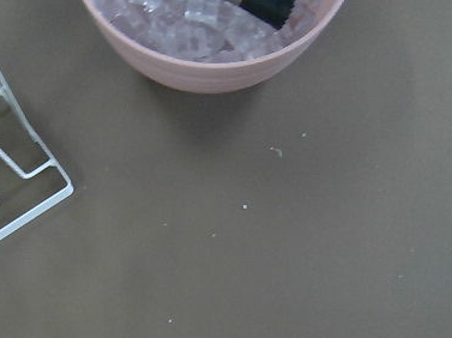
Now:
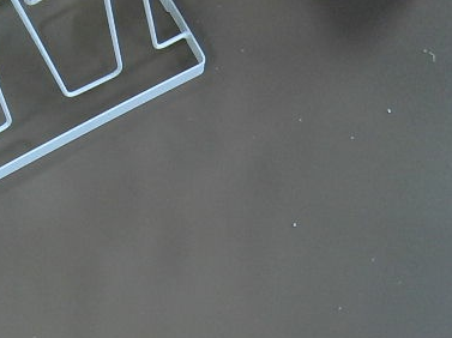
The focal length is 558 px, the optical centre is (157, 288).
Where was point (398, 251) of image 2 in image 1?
[266, 334]
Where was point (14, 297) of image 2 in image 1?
out of view
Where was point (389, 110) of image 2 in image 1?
[244, 206]
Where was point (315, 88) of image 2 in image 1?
[176, 193]
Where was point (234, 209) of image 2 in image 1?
[112, 313]
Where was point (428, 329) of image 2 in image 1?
out of view
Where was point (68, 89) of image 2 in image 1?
out of view
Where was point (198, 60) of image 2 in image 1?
[67, 182]
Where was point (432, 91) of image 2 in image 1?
[281, 184]
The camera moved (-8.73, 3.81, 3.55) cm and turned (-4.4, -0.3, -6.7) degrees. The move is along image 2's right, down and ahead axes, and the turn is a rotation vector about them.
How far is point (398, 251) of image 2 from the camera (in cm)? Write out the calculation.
In image 1: (266, 334)
Lens distortion: small
With the camera's turn undone = (266, 334) rotated by (4.4, 0.3, 6.7) degrees = (265, 304)
Shift in x = 265 - 398 = -133 px
Pixels from centre = 265 - 157 = 108 px
Depth = (focal length * move right - pixels from centre * move ahead) / shift = (558 * (-8.73) - 108 * 3.55) / (-133) = (-4871.34 - 383.4) / (-133) = -5254.74 / (-133) = 39.5 cm
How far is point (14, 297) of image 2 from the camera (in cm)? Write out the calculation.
In image 1: out of view, so can't triangulate
Depth by eye: about 38.6 cm
